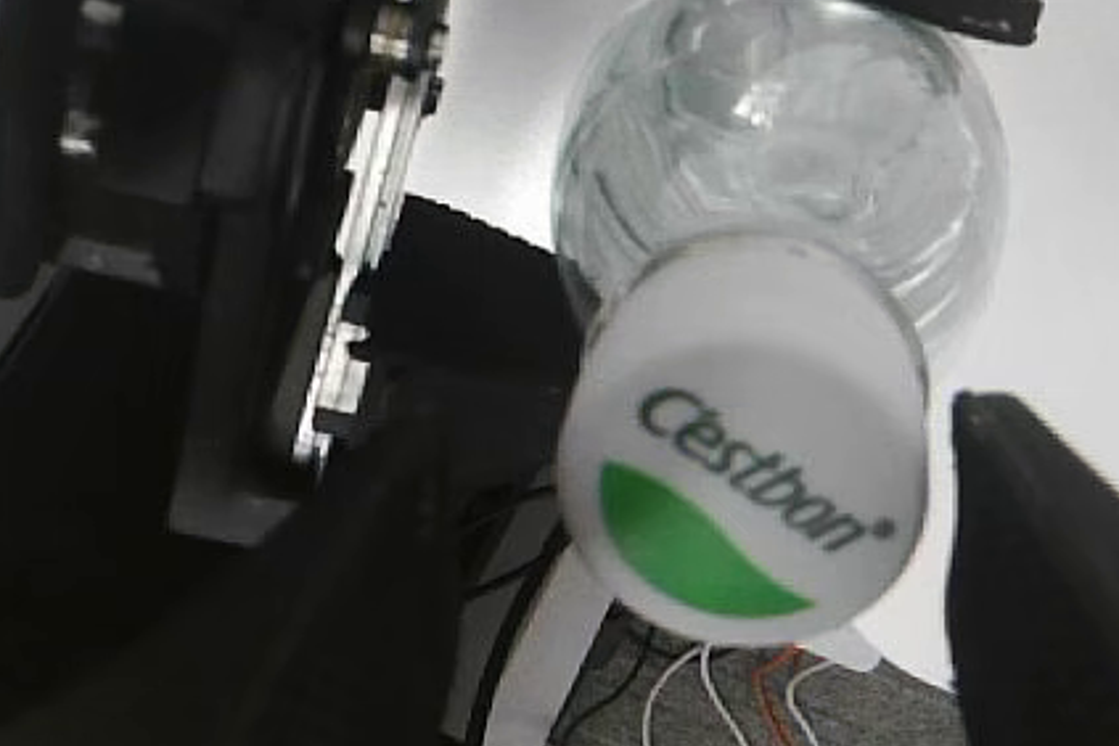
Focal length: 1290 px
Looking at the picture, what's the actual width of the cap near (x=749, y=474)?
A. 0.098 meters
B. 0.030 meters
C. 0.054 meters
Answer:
B
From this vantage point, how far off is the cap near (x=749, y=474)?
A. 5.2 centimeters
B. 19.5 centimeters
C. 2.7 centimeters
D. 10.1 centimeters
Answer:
D
